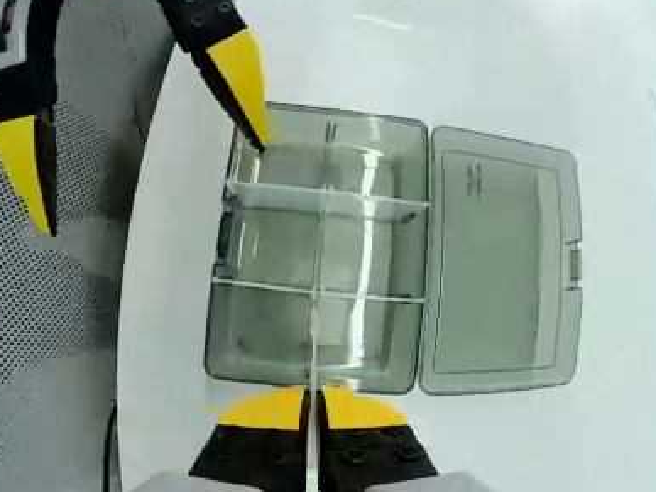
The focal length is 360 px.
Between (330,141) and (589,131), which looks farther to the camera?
(589,131)

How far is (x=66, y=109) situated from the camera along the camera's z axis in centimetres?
19.0

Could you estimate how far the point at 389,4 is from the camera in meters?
0.272

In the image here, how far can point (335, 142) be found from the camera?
243 mm

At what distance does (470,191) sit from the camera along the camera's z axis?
0.216m

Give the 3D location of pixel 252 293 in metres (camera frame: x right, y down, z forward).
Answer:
(-0.049, 0.031, 0.228)

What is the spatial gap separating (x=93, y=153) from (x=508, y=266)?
1.020 ft

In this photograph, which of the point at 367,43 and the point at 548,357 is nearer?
the point at 548,357

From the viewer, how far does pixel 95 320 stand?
0.786 ft

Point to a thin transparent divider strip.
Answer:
[311, 354]

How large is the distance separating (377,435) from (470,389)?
0.469ft

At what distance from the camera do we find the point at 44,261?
0.194m

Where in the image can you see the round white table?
[440, 5]

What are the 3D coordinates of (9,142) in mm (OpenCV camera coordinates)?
(-117, -37, 87)

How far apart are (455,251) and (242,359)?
0.152 meters

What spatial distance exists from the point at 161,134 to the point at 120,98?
0.197ft

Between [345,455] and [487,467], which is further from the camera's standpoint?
[487,467]

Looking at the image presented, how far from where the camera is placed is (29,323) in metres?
0.178

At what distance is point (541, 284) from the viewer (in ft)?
0.690
